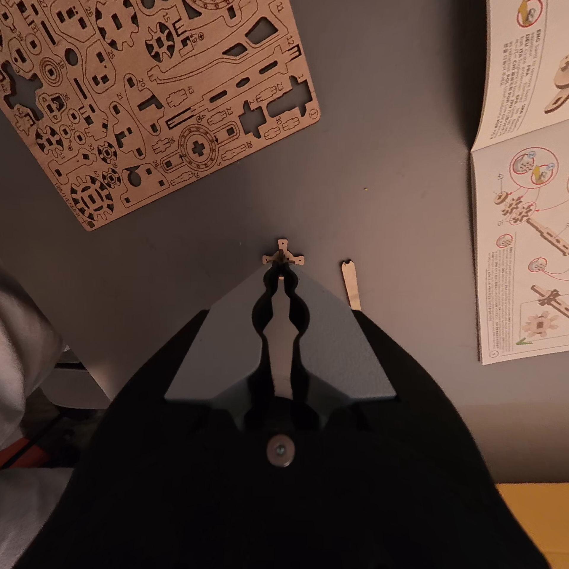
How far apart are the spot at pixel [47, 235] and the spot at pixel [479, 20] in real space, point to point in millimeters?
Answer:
Roughly 295 millimeters.
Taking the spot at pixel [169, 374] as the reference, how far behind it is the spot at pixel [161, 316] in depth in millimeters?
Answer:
Roughly 132 millimeters.
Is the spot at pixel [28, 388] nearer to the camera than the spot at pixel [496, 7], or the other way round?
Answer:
The spot at pixel [496, 7].
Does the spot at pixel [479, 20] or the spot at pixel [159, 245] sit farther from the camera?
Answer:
The spot at pixel [159, 245].
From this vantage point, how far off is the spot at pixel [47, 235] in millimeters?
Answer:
Roughly 183 millimeters.
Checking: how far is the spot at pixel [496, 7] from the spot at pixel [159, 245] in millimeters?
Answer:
Roughly 214 millimeters.
